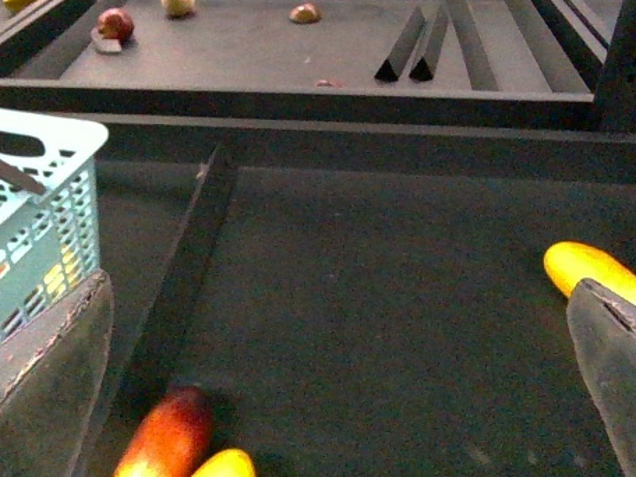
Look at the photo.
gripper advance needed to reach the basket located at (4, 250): 0.286 meters.
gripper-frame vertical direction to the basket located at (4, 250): Down.
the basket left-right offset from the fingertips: 0.249 meters left.
